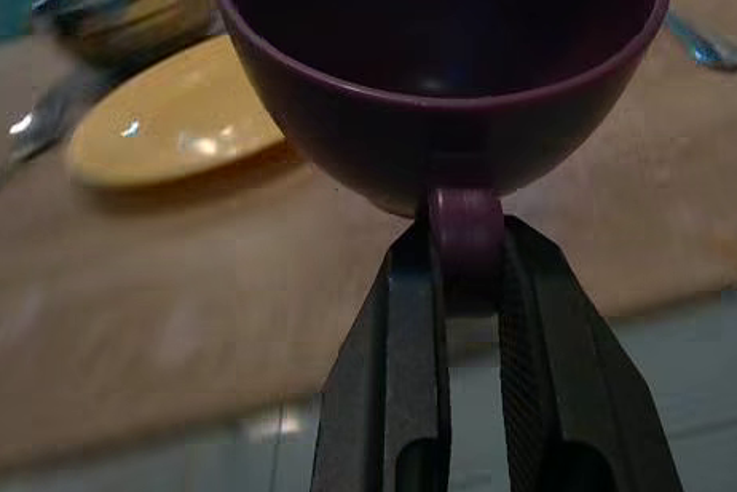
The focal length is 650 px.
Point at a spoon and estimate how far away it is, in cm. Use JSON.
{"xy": [713, 51], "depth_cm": 29.4}
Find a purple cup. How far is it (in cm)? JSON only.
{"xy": [441, 19], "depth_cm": 16.3}
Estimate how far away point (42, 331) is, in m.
0.258
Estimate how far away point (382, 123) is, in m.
0.097
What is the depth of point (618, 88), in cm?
10.6
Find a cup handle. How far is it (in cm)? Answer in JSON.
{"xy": [465, 218], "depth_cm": 9.6}
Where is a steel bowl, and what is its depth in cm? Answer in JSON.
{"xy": [139, 10], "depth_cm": 46.2}
